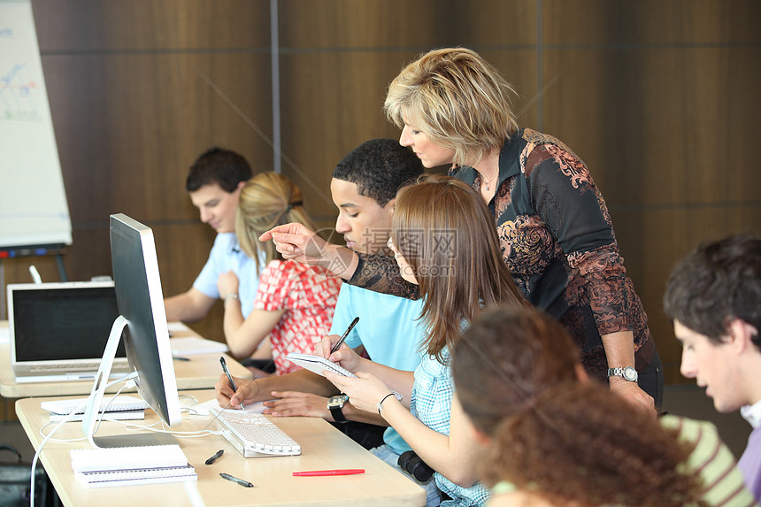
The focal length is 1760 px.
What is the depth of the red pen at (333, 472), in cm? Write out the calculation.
Opposite edges: (292, 474), (365, 471)
Actual size across the line of sight ~ 14.8 cm
Apparent size = sqrt((365 - 292)**2 + (474 - 471)**2) = 73 px
Depth = focal length * actual size / apparent size = 1760 * 14.8 / 73 = 356.8 cm
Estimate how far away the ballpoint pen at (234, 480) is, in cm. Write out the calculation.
Opposite edges: (219, 473), (253, 487)
Actual size across the line of sight ~ 7.2 cm
Apparent size = sqrt((253 - 219)**2 + (487 - 473)**2) = 37 px
Depth = focal length * actual size / apparent size = 1760 * 7.2 / 37 = 342.5 cm
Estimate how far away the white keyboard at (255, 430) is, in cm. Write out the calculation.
Opposite edges: (210, 411), (301, 453)
Actual size across the line of sight ~ 21.4 cm
Apparent size = sqrt((301 - 210)**2 + (453 - 411)**2) = 100 px
Depth = focal length * actual size / apparent size = 1760 * 21.4 / 100 = 376.6 cm
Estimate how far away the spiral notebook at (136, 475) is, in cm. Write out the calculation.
Opposite edges: (80, 480), (195, 472)
Actual size across the line of sight ~ 22.9 cm
Apparent size = sqrt((195 - 80)**2 + (480 - 472)**2) = 115 px
Depth = focal length * actual size / apparent size = 1760 * 22.9 / 115 = 350.5 cm
